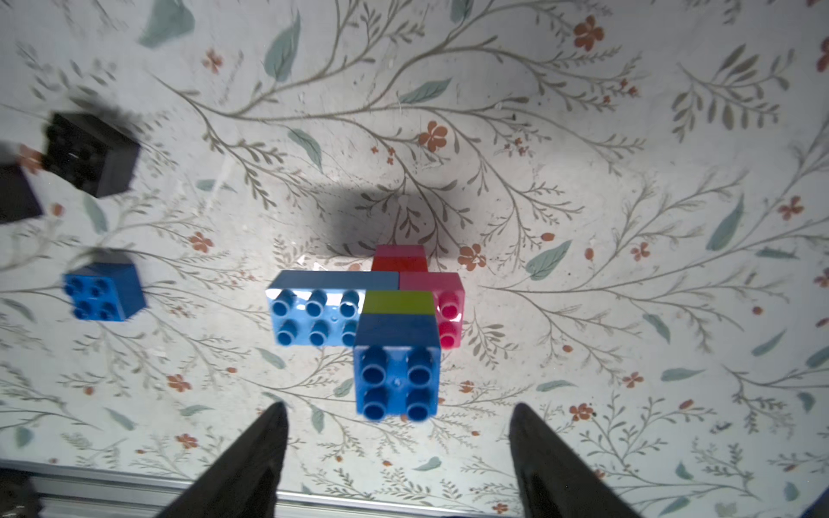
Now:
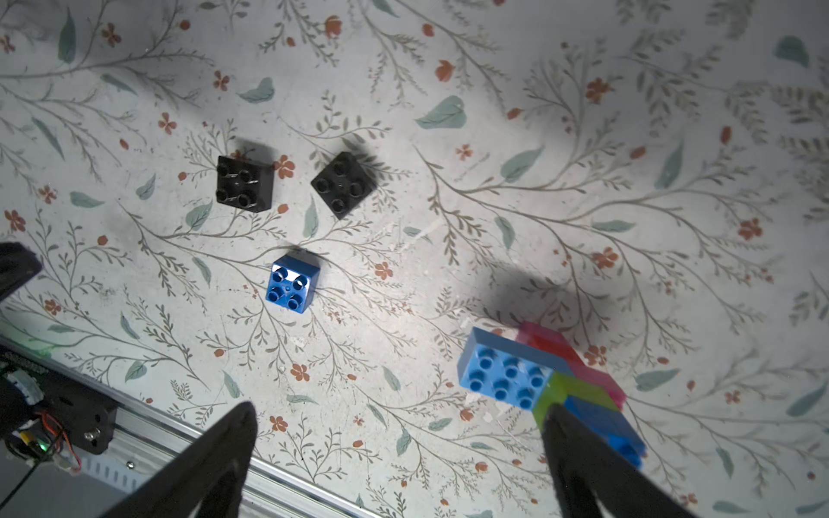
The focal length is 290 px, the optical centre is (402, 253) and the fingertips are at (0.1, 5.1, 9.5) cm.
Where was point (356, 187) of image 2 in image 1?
[89, 153]
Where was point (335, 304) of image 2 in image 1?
[172, 298]
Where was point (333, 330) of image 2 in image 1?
[186, 328]
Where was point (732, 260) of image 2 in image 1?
[581, 84]
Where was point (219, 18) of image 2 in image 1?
out of view
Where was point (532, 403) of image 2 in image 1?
[354, 336]
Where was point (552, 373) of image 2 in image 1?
[366, 294]
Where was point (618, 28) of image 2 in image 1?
out of view
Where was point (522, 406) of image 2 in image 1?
[346, 344]
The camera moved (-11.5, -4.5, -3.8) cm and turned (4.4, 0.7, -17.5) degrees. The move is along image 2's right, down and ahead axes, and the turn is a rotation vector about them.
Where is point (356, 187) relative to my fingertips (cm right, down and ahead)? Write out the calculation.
In image 1: (89, 153)
Lens distortion: small
Without the rotation = (89, 153) rotated by (-4.4, -0.7, 17.5) degrees = (133, 89)
Disparity in x = 133 − 356 = -223 px
Pixels from centre = 133 − 402 = -269 px
Depth = (focal length × move right − pixels from centre × move ahead) / disparity = (290 × (-11.5) − (-269) × (-3.8)) / (-223) = (-3335 − 1022.2) / (-223) = -4357.2 / (-223) = 19.5 cm
Right of the camera ≈ -3.1 cm
Down from the camera ≈ -4.1 cm
Offset = (right, down, depth) − fingertips = (-3.1, -4.1, 19.5) − (0.1, 5.1, 9.5) = (-3.2, -9.2, 10.0) cm
Would the fingertips close on that exact spot? no
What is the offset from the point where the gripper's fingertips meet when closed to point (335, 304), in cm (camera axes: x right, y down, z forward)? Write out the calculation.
In image 1: (172, 298)
Lens distortion: small
Without the rotation = (172, 298) rotated by (-4.4, -0.7, 17.5) degrees = (159, 248)
Disparity in x = 159 − 335 = -176 px
Pixels from centre = 159 − 402 = -243 px
Depth = (focal length × move right − pixels from centre × move ahead) / disparity = (290 × (-11.5) − (-243) × (-3.8)) / (-176) = (-3335 − 923.4) / (-176) = -4258.4 / (-176) = 24.2 cm
Right of the camera ≈ -5.6 cm
Down from the camera ≈ 3.9 cm
Offset = (right, down, depth) − fingertips = (-5.6, 3.9, 24.2) − (0.1, 5.1, 9.5) = (-5.7, -1.2, 14.7) cm
Would the fingertips close on that exact spot? no
